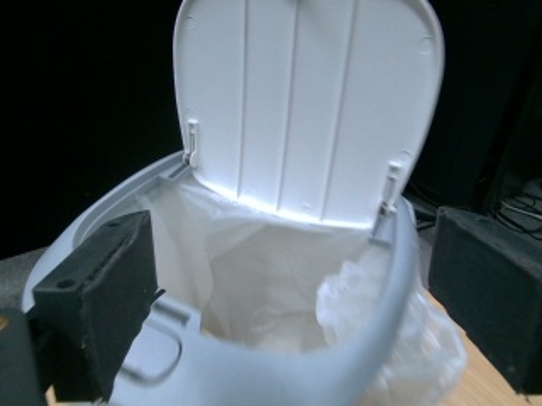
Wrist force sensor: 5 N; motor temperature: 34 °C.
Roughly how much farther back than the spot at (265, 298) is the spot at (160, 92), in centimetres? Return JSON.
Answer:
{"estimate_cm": 105.4}
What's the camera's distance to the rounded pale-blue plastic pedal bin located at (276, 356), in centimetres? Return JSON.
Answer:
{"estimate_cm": 14.2}
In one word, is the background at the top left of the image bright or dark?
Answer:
Dark
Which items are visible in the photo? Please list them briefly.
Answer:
Lidded bin, plastic liner, gripper fingers, cables
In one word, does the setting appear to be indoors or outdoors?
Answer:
Indoors
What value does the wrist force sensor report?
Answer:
The wrist force sensor reports 5 N.
